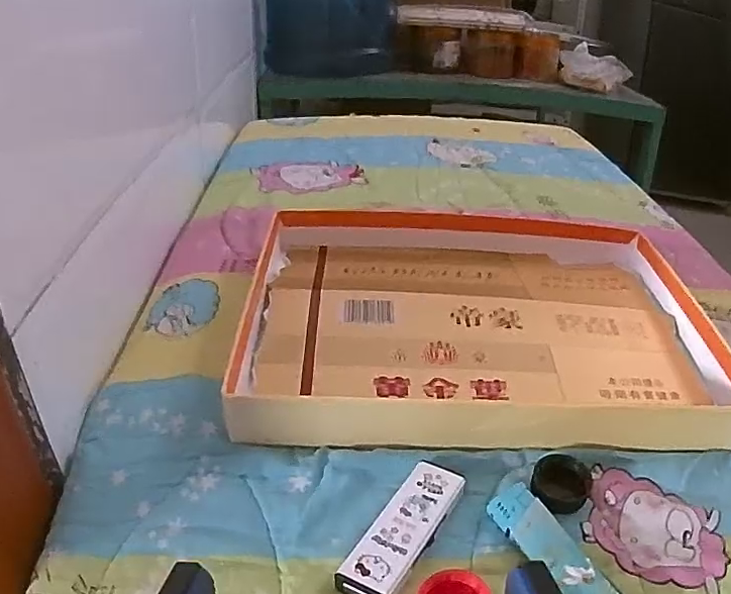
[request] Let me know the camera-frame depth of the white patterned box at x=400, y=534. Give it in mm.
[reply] 249
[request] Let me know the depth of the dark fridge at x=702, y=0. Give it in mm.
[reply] 1777
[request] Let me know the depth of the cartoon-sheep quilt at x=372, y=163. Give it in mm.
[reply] 698
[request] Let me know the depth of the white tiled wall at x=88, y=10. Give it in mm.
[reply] 332
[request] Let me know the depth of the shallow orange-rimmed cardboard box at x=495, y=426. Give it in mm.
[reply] 297
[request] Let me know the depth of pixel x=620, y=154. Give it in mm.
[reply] 2182
